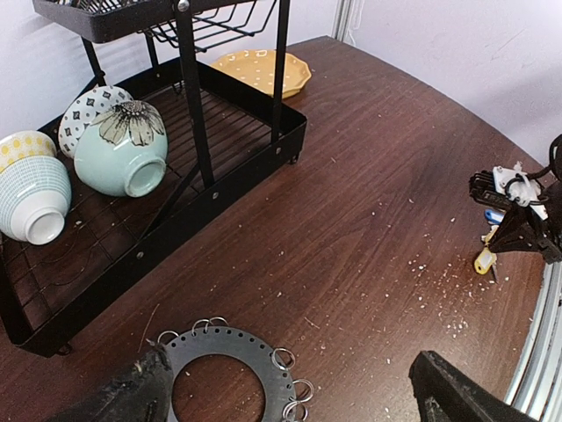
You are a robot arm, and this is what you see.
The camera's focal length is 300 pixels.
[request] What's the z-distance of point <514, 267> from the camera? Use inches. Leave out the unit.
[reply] 13.3
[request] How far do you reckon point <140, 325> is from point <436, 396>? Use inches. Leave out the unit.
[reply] 10.8
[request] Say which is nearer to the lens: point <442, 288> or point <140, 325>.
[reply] point <140, 325>
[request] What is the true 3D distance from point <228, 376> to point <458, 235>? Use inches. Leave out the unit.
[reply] 13.2
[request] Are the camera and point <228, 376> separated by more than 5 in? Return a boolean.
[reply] true
